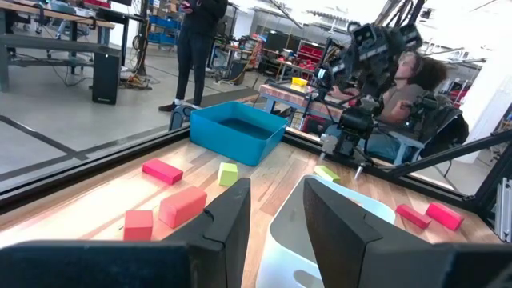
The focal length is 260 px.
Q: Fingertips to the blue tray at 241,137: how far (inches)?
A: 17.3 in
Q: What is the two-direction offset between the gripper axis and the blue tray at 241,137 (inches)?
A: left: 1.8 in; down: 4.4 in
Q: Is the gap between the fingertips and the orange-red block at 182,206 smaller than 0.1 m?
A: no
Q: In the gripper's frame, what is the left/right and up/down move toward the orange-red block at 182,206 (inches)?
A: left: 4.3 in; down: 5.3 in
